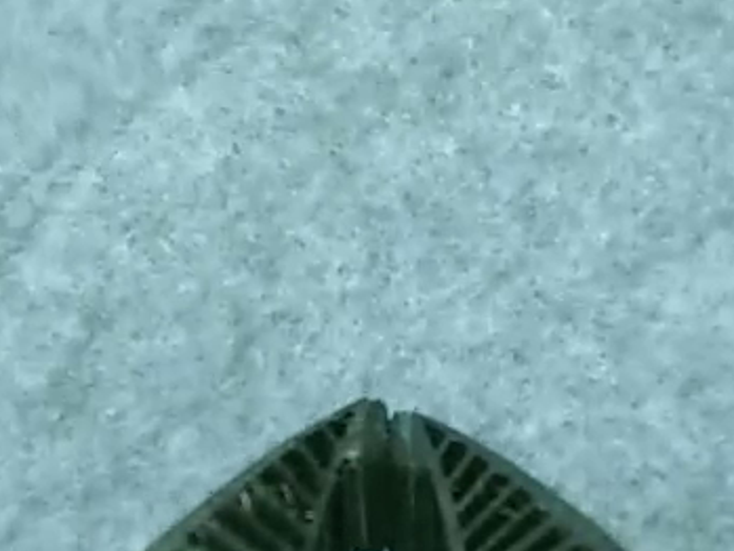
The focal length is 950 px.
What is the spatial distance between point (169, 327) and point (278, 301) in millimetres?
19

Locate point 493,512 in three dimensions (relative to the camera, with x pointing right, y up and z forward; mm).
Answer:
(14, -26, 102)

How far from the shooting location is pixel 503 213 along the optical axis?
0.141 metres

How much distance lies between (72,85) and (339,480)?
92 millimetres

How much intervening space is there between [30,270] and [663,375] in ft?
0.340

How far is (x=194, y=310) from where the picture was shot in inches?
6.06

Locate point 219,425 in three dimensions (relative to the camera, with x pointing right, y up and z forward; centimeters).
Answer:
(-2.2, -2.3, 15.0)

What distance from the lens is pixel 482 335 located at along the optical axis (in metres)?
0.140

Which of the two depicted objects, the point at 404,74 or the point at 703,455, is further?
the point at 404,74

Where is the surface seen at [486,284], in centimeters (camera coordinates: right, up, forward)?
(1.8, -0.1, 14.1)

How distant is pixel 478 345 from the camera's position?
13.9 cm

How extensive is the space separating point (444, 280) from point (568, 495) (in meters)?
0.036

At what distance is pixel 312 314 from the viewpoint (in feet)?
0.486

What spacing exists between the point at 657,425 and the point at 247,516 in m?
0.059

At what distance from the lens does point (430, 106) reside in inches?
5.81

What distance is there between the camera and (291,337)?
14.9 centimetres

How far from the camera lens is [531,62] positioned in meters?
0.144

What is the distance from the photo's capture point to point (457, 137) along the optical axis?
14.6 centimetres

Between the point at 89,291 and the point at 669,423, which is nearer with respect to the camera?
the point at 669,423

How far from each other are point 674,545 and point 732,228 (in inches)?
1.75
